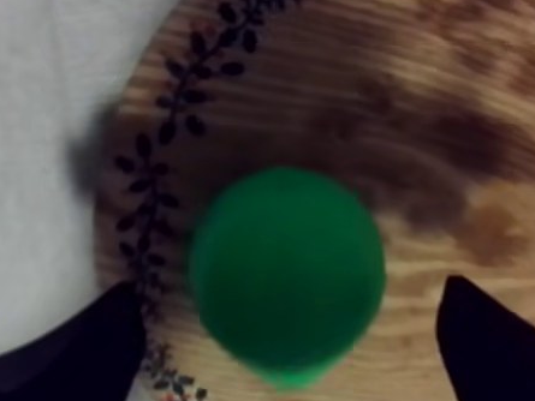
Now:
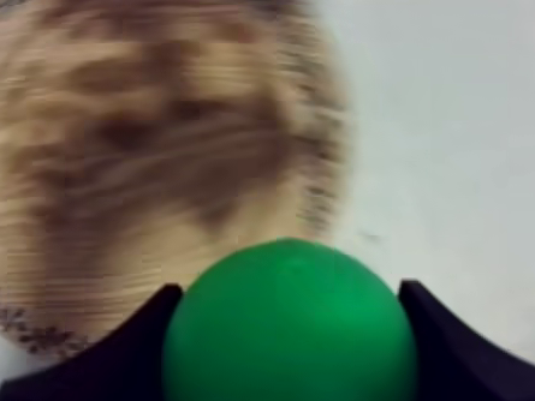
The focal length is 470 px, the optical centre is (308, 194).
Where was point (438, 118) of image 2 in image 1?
out of view
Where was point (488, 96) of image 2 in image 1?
out of view
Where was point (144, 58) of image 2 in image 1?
out of view
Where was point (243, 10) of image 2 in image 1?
out of view
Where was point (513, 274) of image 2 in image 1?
out of view
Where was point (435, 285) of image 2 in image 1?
out of view
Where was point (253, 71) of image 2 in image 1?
out of view
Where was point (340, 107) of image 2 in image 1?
out of view
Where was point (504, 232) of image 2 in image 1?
out of view
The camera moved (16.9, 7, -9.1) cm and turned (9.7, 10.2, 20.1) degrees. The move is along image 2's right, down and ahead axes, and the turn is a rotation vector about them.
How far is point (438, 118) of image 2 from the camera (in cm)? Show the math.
In image 1: out of view, so can't triangulate
Estimated depth: about 36.2 cm
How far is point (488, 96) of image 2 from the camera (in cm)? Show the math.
In image 1: out of view, so can't triangulate
Estimated depth: about 37.5 cm
